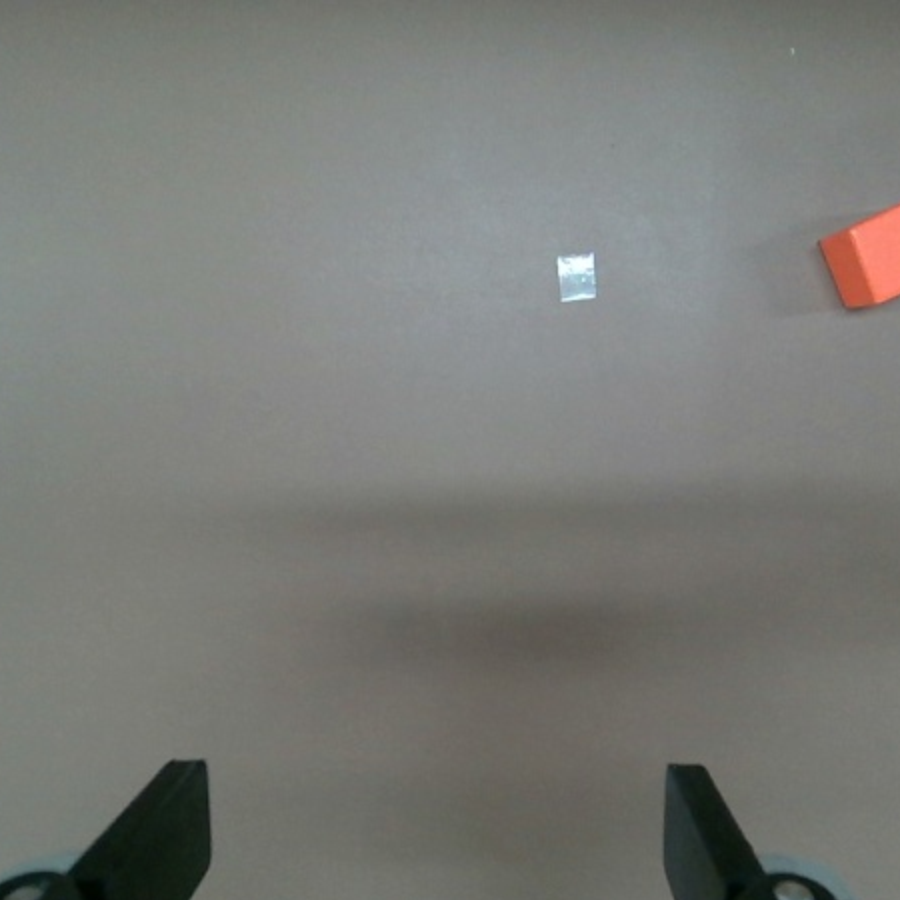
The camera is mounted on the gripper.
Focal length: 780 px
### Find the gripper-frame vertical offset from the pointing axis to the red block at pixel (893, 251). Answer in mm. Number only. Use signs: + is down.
-179

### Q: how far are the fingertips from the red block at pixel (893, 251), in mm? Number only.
446

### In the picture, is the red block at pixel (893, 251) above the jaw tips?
yes

